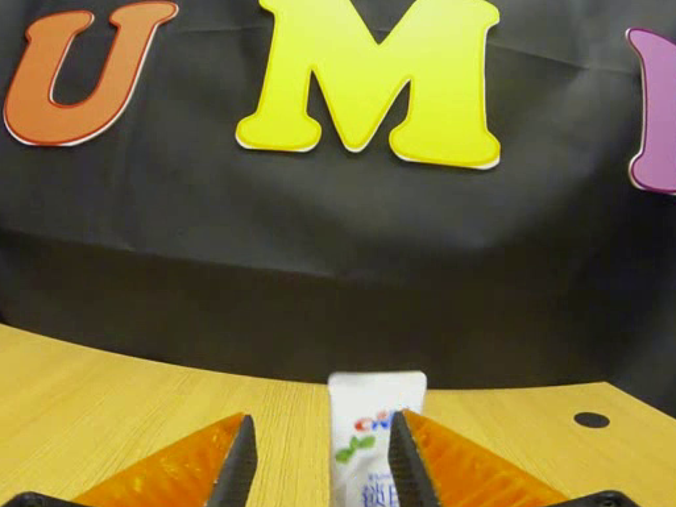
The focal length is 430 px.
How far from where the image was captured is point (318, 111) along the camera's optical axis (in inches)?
20.48

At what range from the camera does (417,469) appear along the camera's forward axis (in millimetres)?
100

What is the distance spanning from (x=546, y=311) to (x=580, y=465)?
0.269 meters

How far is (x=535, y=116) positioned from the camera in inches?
20.32

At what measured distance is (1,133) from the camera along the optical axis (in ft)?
1.639

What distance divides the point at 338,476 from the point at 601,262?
560 mm

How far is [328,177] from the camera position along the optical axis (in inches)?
20.66

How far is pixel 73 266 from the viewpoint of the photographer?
524 millimetres

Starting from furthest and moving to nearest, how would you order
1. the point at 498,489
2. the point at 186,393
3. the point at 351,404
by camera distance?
the point at 186,393 > the point at 351,404 > the point at 498,489

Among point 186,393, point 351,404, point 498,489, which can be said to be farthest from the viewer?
point 186,393

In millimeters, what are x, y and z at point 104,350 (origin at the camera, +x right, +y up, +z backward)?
(-345, -166, -543)

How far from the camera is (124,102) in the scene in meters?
0.516

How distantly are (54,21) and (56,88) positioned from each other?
0.558ft

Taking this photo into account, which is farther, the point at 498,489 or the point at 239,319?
the point at 239,319

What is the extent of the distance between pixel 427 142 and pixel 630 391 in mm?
582

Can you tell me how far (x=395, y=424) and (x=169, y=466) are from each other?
0.076 meters

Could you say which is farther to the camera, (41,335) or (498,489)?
(41,335)

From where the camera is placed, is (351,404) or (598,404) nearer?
(351,404)

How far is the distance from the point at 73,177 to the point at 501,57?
2.119 ft

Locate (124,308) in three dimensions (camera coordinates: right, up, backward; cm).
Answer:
(-29.9, -8.9, -53.4)

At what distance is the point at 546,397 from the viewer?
1.732 ft

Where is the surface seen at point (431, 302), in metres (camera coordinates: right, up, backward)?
(0.123, -0.073, -0.540)

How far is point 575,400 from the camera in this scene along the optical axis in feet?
1.669
